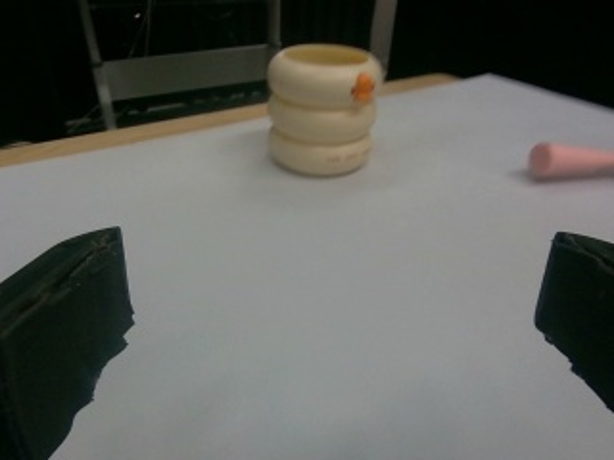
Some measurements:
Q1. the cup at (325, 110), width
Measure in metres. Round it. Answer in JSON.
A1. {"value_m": 0.10}

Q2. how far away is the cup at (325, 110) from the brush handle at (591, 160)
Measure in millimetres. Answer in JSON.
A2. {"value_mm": 257}

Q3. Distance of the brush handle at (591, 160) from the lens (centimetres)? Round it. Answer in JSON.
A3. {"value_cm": 39}

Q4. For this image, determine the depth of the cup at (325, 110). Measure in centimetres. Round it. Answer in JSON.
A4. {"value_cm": 35}

